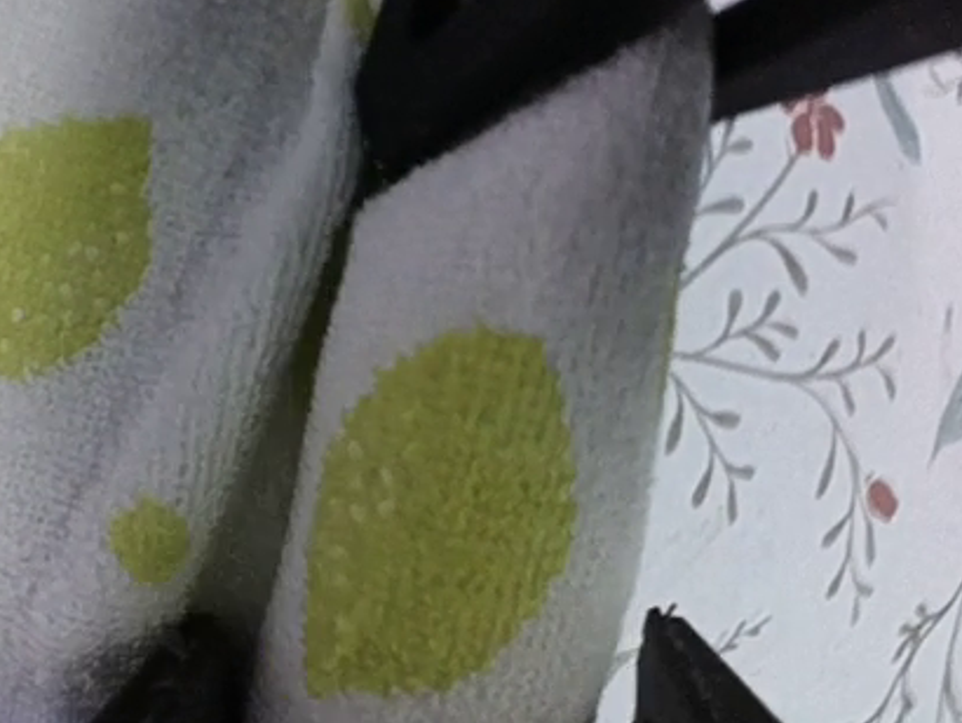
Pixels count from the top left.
(1) how far the towel at pixel (468, 522) from gripper fingers
Measure in millimetres.
Solution: 35
